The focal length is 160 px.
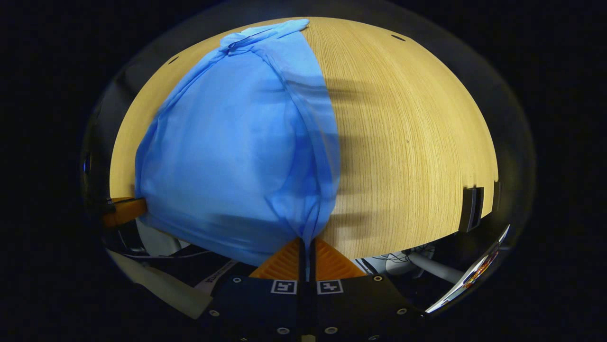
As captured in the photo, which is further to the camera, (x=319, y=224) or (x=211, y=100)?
(x=211, y=100)

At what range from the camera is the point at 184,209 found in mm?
139

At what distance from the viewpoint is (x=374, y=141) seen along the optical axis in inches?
5.38

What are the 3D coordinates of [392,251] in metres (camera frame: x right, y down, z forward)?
(0.092, 0.090, 0.121)

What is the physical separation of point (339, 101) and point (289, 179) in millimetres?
107

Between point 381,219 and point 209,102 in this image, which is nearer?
point 381,219

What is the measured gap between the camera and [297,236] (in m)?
0.133

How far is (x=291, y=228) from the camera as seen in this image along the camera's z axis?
13.2 centimetres

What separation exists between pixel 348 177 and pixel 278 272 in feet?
0.349

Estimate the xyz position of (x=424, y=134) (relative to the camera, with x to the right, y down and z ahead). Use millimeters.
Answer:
(143, -55, 135)

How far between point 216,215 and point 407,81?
12.80 inches

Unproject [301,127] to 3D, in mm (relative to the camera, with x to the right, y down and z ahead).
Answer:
(-3, -52, 138)

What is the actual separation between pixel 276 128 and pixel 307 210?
0.093 metres

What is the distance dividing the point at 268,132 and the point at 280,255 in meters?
0.127

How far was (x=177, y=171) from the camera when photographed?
5.66 inches

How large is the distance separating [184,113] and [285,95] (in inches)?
5.94

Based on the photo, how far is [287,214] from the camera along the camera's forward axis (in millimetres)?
133

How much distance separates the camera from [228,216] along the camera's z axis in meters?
0.137

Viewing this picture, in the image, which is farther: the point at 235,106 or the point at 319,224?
the point at 235,106

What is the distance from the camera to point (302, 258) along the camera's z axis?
101 millimetres

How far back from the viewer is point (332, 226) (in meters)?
0.130
